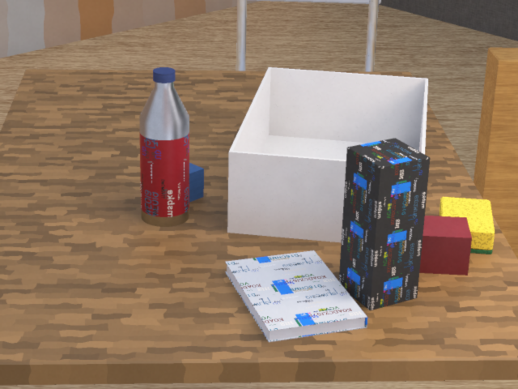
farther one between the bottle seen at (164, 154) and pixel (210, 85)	Pixel (210, 85).
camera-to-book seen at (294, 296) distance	140 centimeters.
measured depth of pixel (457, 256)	148 centimeters.
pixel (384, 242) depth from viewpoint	137 centimeters.
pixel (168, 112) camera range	154 centimeters.
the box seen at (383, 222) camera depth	136 centimeters.
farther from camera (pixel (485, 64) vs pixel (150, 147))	Pixel (485, 64).
